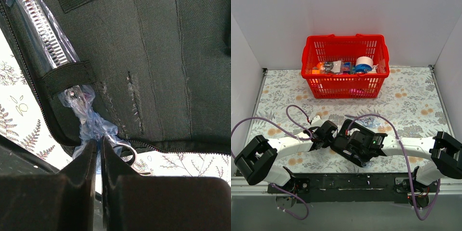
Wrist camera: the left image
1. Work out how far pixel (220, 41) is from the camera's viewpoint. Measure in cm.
11.9cm
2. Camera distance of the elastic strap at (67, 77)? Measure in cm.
13.0cm
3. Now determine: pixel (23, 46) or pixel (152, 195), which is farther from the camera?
Pixel (23, 46)
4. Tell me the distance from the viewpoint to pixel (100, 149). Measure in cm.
11.8cm
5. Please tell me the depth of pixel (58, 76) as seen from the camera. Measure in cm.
12.9cm
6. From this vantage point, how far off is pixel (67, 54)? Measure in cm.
12.4cm
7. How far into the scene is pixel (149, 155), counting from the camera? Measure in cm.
17.4cm
